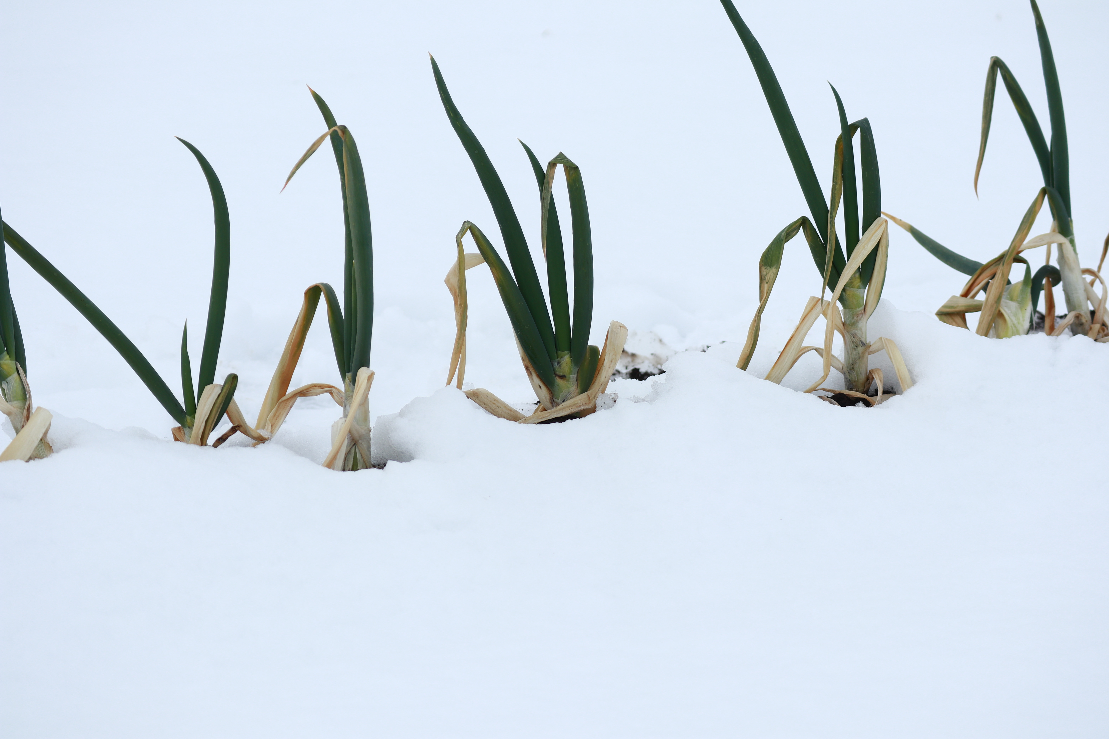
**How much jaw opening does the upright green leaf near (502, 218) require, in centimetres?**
1.5 cm.

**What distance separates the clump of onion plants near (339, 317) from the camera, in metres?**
0.720 m.

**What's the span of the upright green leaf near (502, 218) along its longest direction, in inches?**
10.7 in.

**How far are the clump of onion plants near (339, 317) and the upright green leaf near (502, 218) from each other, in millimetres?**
163 mm.

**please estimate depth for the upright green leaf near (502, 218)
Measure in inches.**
27.9 in.

